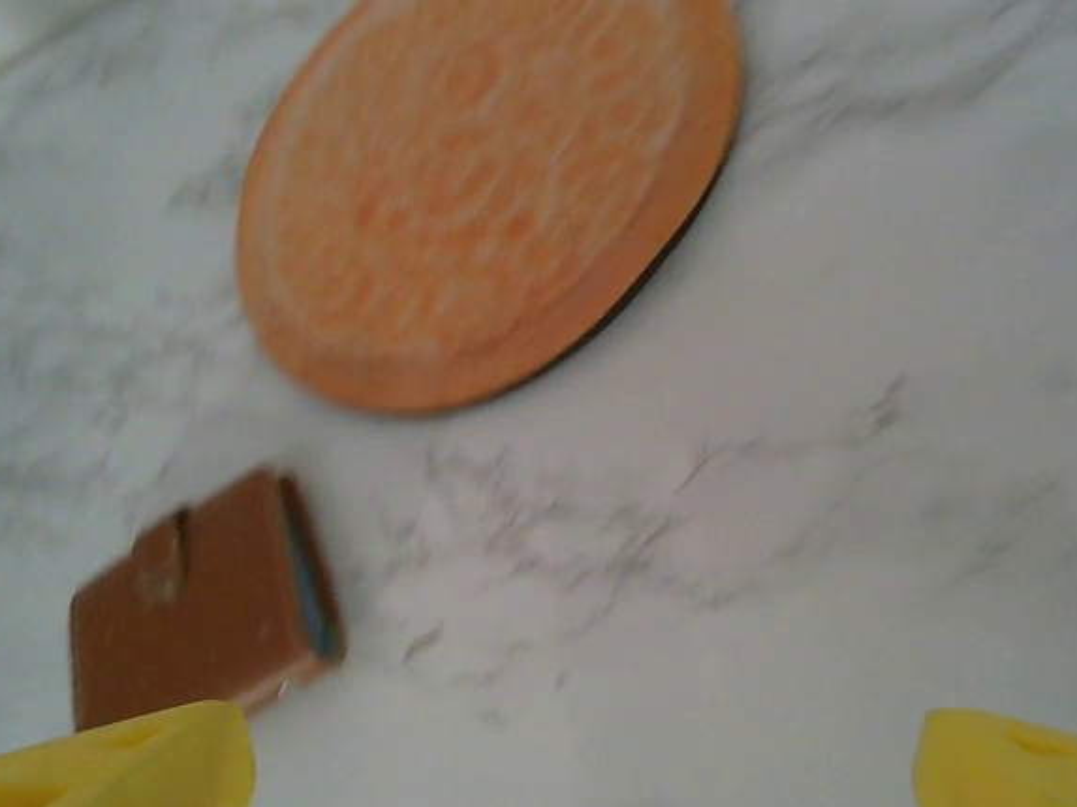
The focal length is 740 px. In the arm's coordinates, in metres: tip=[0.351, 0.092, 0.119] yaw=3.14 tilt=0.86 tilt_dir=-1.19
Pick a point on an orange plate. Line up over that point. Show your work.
Orange plate: at (485, 189)
Where the gripper would land: (751, 736)
Gap right in the picture ≈ -0.077 m
Gap up in the picture ≈ 0.182 m
Picture right, in the arm's axes = (cos(yaw), sin(yaw)) = (cos(3.14), sin(3.14)) = (-1.000, 0.002)
Picture up, in the arm's axes = (-sin(yaw), cos(yaw)) = (-0.002, -1.000)
Move = gap right × picture right + gap up × picture up = -0.077 × (-1.000, 0.002) + 0.182 × (-0.002, -1.000) = (0.077, -0.182) m
New position = tip + move = (0.351, 0.092) + (0.077, -0.182) = (0.428, -0.090) m
Length of the move = √(0.077² + (-0.182)²) = 0.198 m
Lined up before moving (within 0.02 m)? 0.198 ≥ 0.02, so no
